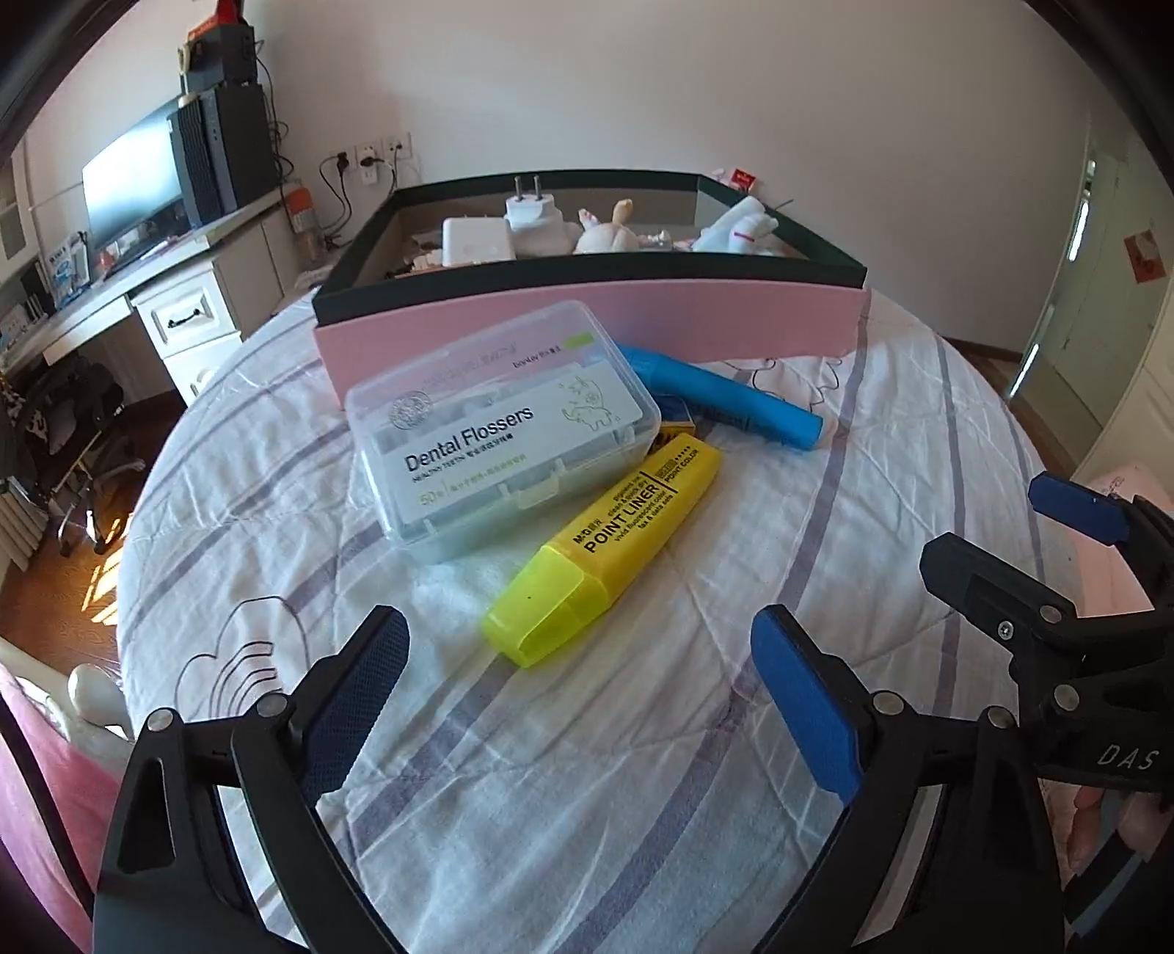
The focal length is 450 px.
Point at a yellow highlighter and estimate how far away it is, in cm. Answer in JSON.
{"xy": [610, 544], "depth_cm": 12.9}
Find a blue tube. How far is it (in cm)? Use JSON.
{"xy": [727, 401], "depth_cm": 17.2}
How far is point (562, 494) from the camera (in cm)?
13.7
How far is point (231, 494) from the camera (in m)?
0.153
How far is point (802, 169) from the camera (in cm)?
113.5
